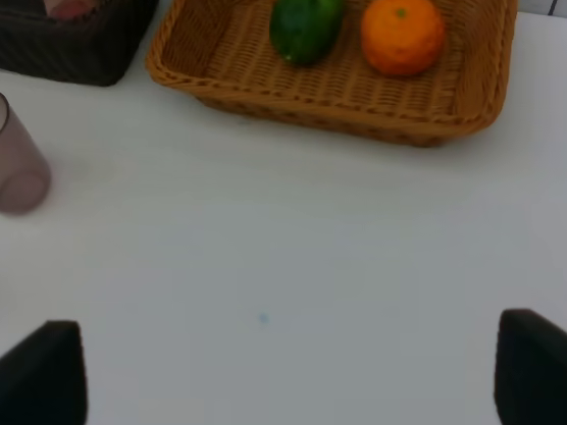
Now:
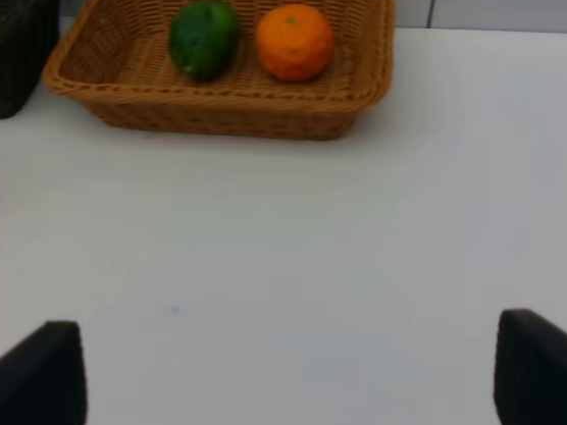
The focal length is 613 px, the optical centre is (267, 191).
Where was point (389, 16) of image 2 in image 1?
[509, 17]
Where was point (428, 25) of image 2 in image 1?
[551, 13]
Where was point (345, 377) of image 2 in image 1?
[417, 415]
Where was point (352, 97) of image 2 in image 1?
[459, 121]
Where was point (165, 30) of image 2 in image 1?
[267, 0]
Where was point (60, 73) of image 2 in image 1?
[162, 59]
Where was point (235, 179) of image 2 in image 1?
[325, 182]
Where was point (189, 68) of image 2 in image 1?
[289, 57]
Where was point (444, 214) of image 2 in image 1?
[538, 249]
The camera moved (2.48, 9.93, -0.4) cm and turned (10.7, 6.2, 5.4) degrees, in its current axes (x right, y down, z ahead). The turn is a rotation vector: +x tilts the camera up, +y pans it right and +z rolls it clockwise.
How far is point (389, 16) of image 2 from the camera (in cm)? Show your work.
Match in image 1: (509, 17)
Lens distortion: small
Without the rotation = (509, 17) rotated by (-10.7, -6.2, -5.4) degrees = (417, 122)
Disparity in y = 122 - 16 = 106 px
Pixels from centre = 122 - 191 = -69 px
Depth = (focal length * move down - pixels from centre * move ahead) / disparity = (613 * 9.93 - (-69) * (-0.4)) / 106 = (6087.09 - 27.6) / 106 = 6059.49 / 106 = 57.2 cm
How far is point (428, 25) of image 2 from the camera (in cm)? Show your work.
Match in image 1: (551, 13)
Lens distortion: small
Without the rotation = (551, 13) rotated by (-10.7, -6.2, -5.4) degrees = (454, 116)
Disparity in y = 116 - 25 = 91 px
Pixels from centre = 116 - 191 = -75 px
Depth = (focal length * move down - pixels from centre * move ahead) / disparity = (613 * 9.93 - (-75) * (-0.4)) / 91 = (6087.09 - 30) / 91 = 6057.09 / 91 = 66.6 cm
